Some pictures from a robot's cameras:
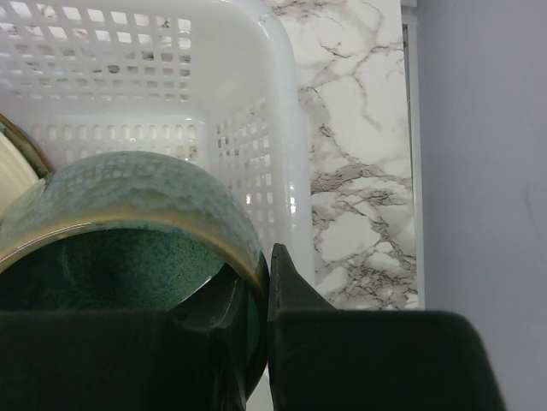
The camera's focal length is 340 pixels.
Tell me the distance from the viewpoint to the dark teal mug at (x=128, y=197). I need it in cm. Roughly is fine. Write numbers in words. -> Nine centimetres.
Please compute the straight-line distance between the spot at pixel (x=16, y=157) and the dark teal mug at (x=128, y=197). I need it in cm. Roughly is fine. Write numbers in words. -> Eleven centimetres.
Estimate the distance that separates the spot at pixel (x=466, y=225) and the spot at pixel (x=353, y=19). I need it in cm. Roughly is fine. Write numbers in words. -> Twenty-two centimetres.
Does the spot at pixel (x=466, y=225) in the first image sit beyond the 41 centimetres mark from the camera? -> No.
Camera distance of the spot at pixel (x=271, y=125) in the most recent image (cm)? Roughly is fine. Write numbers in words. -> Eighteen centimetres.
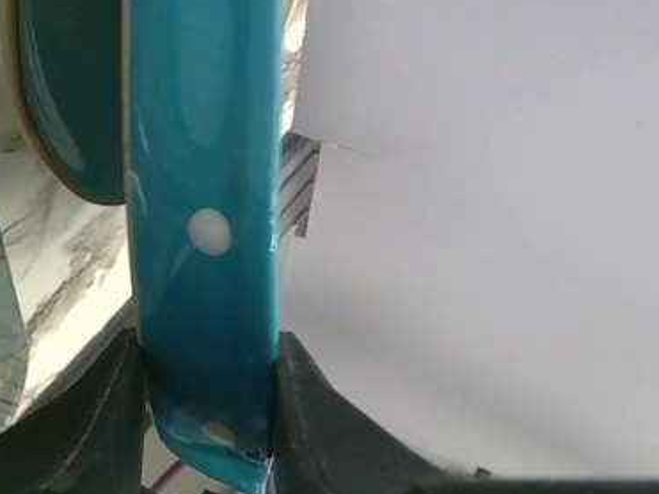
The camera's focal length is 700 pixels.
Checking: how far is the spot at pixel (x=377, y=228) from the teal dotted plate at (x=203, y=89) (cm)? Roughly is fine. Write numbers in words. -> Forty-five centimetres.
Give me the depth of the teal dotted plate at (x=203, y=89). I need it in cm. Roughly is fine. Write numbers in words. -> Eleven centimetres.
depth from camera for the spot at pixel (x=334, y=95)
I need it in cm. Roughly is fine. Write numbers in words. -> Forty-nine centimetres.
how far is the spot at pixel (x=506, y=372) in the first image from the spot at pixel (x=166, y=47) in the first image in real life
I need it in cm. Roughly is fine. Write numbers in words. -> Thirty-six centimetres.
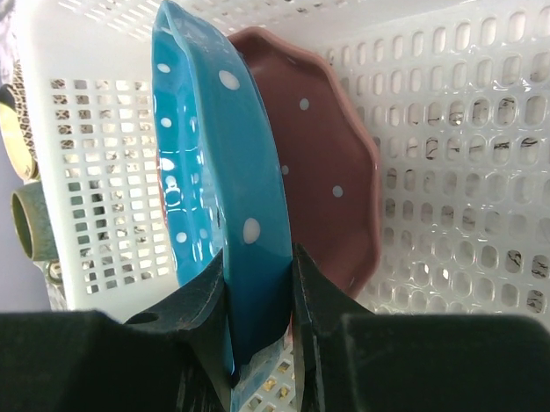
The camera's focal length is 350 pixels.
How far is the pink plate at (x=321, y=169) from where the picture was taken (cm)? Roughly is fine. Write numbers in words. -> Eighteen centimetres.
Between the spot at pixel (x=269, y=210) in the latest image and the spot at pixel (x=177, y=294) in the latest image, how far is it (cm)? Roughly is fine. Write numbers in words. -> Four centimetres.
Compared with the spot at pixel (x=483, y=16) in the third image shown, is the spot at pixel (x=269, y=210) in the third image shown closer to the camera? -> Yes.
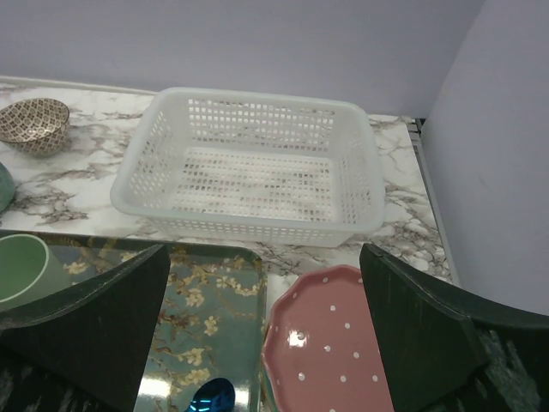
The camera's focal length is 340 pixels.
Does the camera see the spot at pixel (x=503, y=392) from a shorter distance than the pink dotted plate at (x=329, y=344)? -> Yes.
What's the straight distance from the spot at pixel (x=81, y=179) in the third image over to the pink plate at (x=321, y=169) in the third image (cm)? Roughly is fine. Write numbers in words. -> Nineteen centimetres.
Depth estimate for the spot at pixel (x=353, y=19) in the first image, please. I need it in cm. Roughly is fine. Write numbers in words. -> Thirty centimetres.
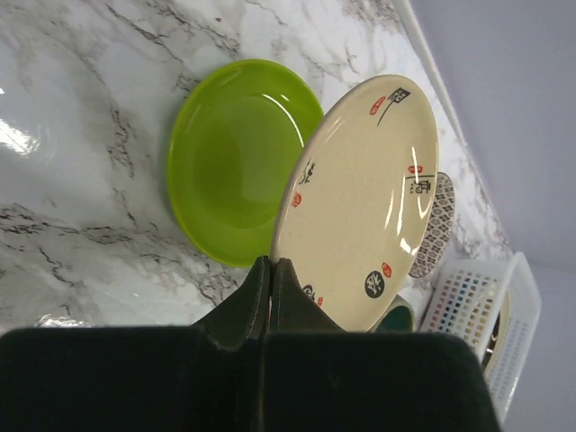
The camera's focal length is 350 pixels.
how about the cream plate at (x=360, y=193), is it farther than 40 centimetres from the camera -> No.
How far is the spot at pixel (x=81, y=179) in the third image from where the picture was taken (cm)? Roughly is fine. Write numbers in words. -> Twenty-six centimetres.
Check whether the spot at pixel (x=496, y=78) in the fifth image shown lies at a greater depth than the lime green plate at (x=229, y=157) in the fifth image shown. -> Yes.
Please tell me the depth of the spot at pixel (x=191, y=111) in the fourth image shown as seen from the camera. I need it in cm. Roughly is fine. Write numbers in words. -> Fifty-eight centimetres.
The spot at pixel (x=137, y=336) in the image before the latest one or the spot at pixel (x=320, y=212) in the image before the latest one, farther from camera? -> The spot at pixel (x=320, y=212) in the image before the latest one.
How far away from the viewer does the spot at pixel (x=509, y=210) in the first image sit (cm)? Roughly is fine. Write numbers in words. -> Twenty-eight centimetres.
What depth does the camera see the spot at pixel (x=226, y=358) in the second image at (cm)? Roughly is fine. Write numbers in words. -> Twelve centimetres.
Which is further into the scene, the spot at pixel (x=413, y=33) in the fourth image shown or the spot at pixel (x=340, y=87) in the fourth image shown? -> The spot at pixel (x=340, y=87) in the fourth image shown.
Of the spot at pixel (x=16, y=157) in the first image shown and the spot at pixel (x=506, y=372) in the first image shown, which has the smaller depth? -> The spot at pixel (x=16, y=157) in the first image shown.
